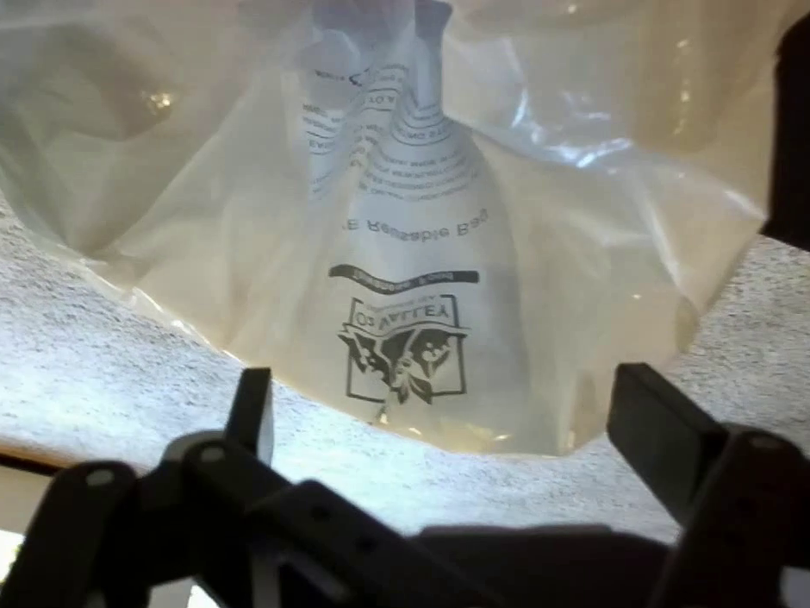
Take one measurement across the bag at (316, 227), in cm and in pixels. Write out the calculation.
Actual size ≈ 22.3 cm
Endpoints: (28, 227), (758, 227)
Size in pixels = 758 − 28 = 730 px
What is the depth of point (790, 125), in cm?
50.1
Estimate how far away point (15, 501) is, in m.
2.446
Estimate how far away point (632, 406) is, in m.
0.150
